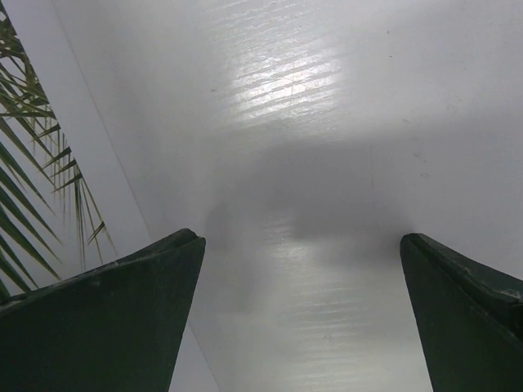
- Which way is the book at (12, 163), left or right of the gripper jaws?
- Left.
- 1.6 centimetres forward along the gripper axis — would that still leave it short of the book at (12, 163)?
- Yep.
